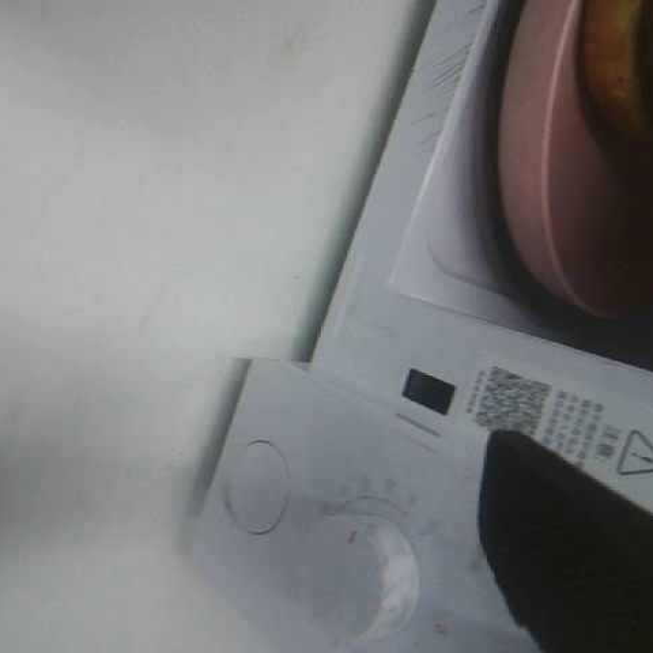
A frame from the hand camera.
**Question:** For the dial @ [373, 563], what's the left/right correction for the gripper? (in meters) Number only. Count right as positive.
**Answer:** +0.043

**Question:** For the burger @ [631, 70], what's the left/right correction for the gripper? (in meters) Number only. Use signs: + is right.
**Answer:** +0.170

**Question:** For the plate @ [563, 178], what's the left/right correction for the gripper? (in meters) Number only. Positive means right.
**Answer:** +0.158

